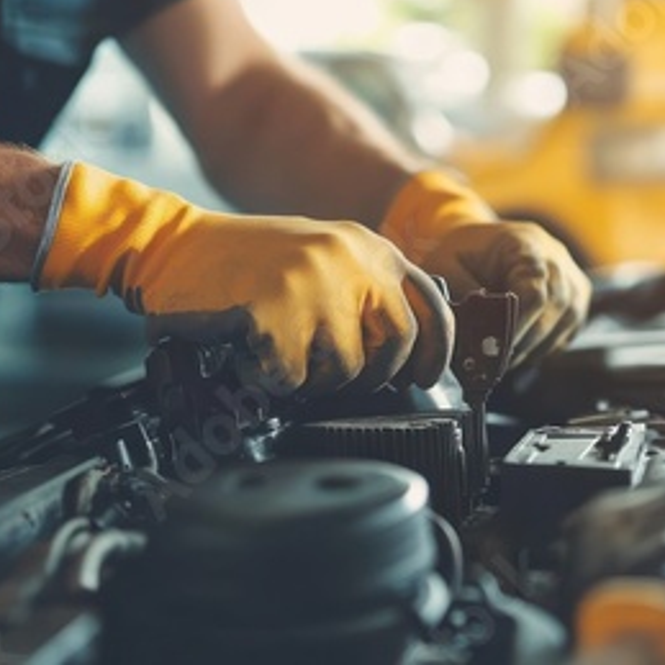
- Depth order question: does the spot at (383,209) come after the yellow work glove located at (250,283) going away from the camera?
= yes
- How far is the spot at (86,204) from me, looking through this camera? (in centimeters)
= 81.5
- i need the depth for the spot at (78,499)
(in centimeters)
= 73.8
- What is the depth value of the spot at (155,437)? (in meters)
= 0.794
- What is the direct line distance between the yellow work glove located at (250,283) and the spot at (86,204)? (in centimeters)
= 10.1
